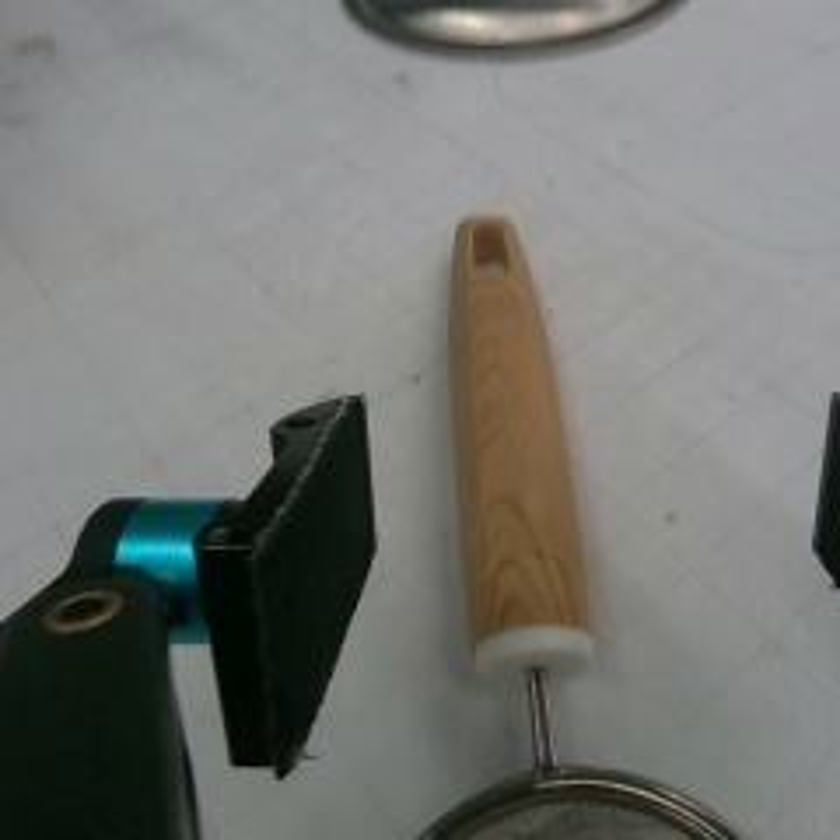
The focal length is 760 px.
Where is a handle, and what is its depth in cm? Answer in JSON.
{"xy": [516, 491], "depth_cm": 14.0}
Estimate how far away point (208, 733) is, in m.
0.131
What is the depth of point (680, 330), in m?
0.188
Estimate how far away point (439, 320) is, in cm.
19.5
